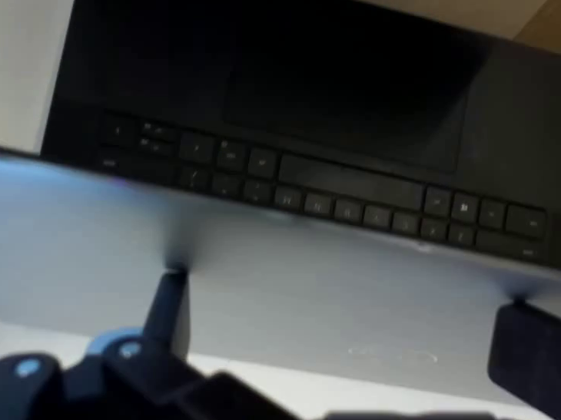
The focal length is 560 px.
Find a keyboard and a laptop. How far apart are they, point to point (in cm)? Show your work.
Keyboard: pixel (166, 154), depth: about 32.6 cm
Laptop: pixel (258, 93), depth: about 33.7 cm
Difference across the image: about 6.6 cm
Depth difference = 33.7 - 32.6 = 1.1 cm
Total distance = sqrt(difference across the image^2 + depth difference^2) = sqrt(6.6^2 + 1.1^2) = 6.7 cm
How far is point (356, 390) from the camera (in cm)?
34.2
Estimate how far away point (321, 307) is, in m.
0.171
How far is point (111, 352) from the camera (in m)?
0.113
